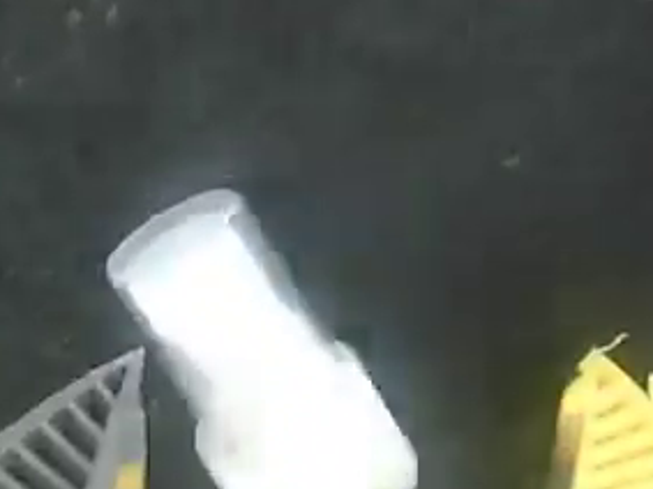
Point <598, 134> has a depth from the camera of 14.2 cm.
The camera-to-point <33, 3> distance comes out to 12.9 cm.
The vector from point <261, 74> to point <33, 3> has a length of 3.0 cm.
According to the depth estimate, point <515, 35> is 13.6 cm from the camera.
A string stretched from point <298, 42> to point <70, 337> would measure 5.2 cm.
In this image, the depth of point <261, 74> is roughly 13.5 cm.
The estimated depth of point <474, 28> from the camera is 13.5 cm.
